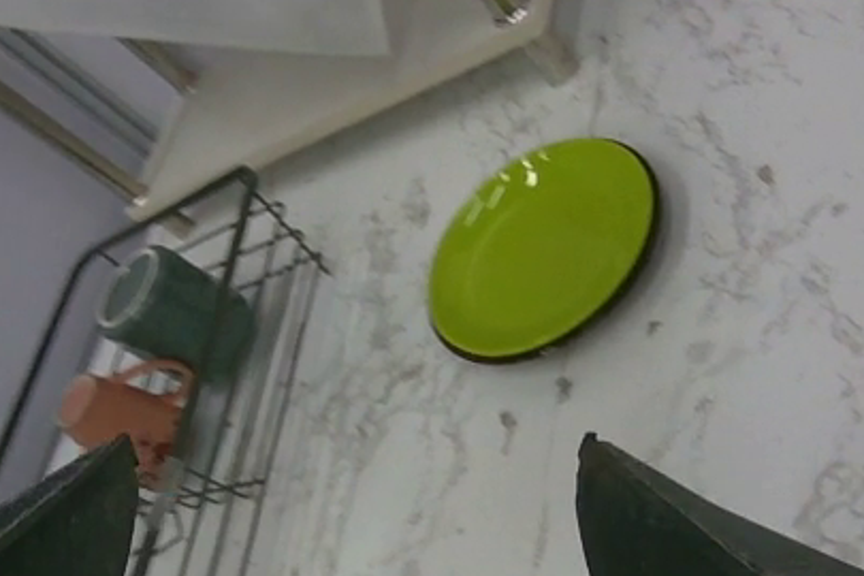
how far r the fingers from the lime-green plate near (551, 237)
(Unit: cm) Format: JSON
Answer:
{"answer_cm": 38.3}
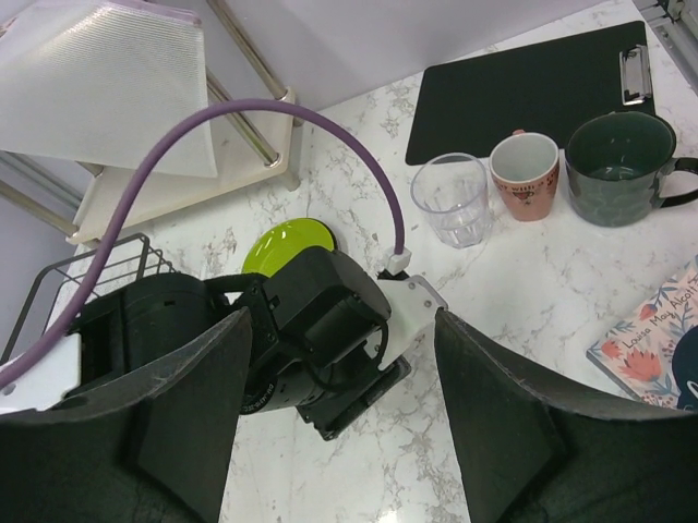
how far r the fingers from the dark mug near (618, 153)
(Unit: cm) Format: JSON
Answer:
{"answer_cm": 43.2}
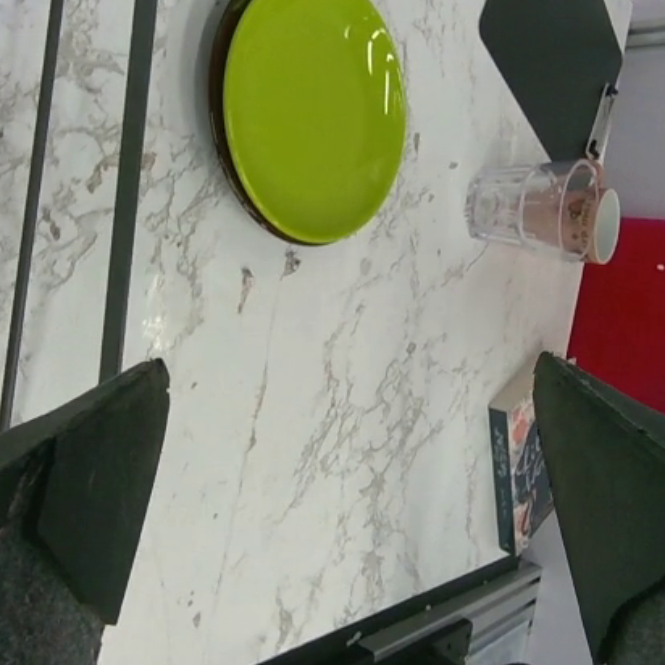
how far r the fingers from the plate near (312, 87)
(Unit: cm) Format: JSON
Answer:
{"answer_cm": 26.4}
